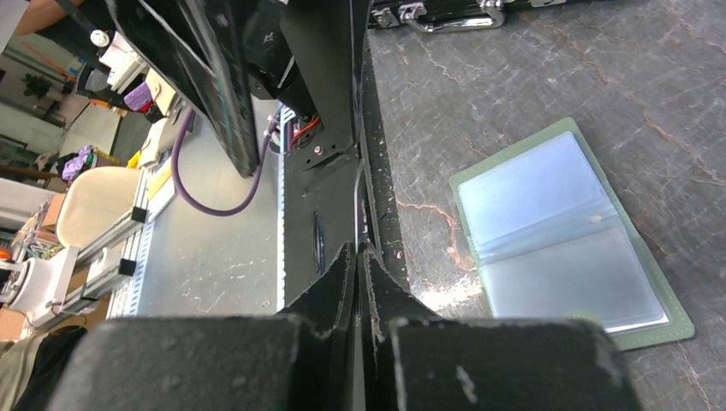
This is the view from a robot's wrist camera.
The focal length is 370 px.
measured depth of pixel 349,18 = 5.4 inches
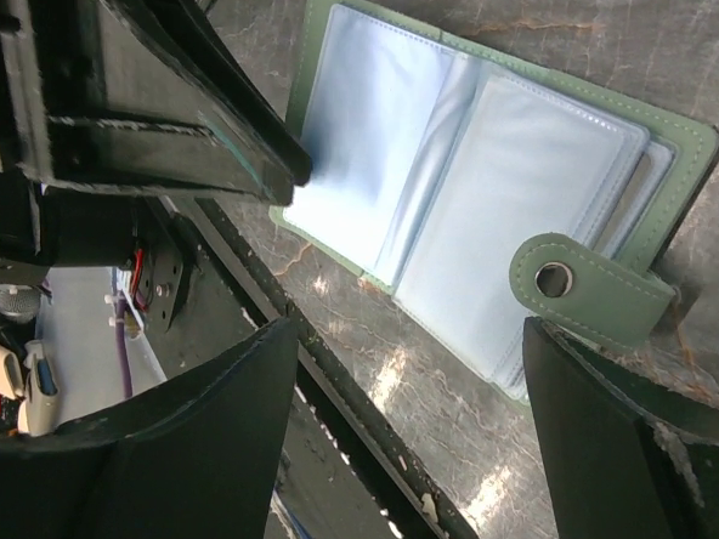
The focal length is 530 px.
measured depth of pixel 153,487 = 2.8 inches
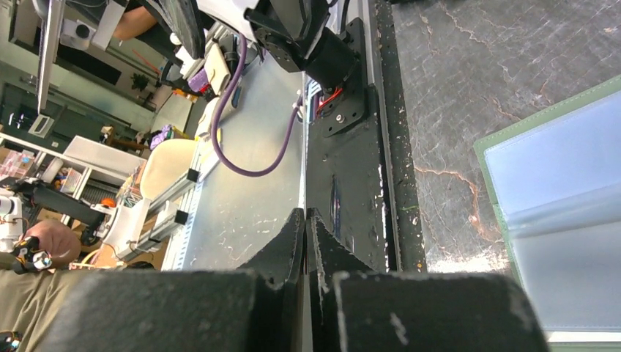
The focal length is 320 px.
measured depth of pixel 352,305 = 1.2 inches
